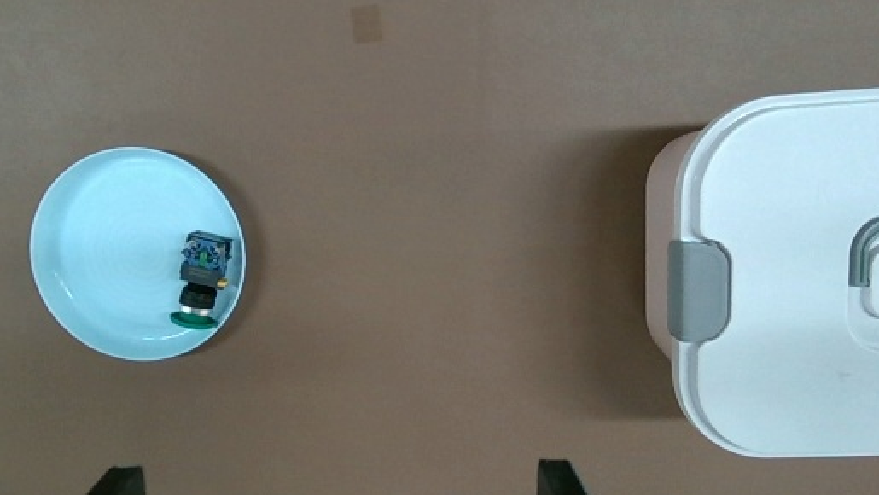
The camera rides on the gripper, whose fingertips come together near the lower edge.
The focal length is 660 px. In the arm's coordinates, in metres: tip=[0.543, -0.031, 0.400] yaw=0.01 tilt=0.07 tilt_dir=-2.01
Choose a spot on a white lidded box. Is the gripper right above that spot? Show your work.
White lidded box: at (808, 267)
Spot straight below the gripper: (390, 224)
Offset right in the image: about 0.266 m
Offset up in the image: about -0.008 m
Image right, in the arm's axes = (cos(yaw), sin(yaw)) = (cos(0.01), sin(0.01)) = (1.000, 0.010)
Image up, in the arm's axes = (-sin(yaw), cos(yaw)) = (-0.010, 1.000)
Move = offset right * image right + offset up * image up = 0.266 * (1.000, 0.010) + (-0.008) * (-0.010, 1.000) = (0.266, -0.005) m
New position = tip + move = (0.543, -0.031) + (0.266, -0.005) = (0.809, -0.036) m
Length of the move = sqrt(0.266^2 + (-0.005)^2) = 0.266 m
Lined up (within 0.02 m)? 0.266 >= 0.02, so no
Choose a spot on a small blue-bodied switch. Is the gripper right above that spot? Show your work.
Small blue-bodied switch: at (198, 277)
Spot straight below the gripper: (390, 224)
Offset right in the image: about -0.158 m
Offset up in the image: about -0.037 m
Image right, in the arm's axes = (cos(yaw), sin(yaw)) = (cos(0.01), sin(0.01)) = (1.000, 0.010)
Image up, in the arm's axes = (-sin(yaw), cos(yaw)) = (-0.010, 1.000)
Move = offset right * image right + offset up * image up = -0.158 * (1.000, 0.010) + (-0.037) * (-0.010, 1.000) = (-0.158, -0.039) m
New position = tip + move = (0.543, -0.031) + (-0.158, -0.039) = (0.385, -0.070) m
Length of the move = sqrt((-0.158)^2 + (-0.039)^2) = 0.163 m
Lined up (within 0.02 m)? 0.163 >= 0.02, so no
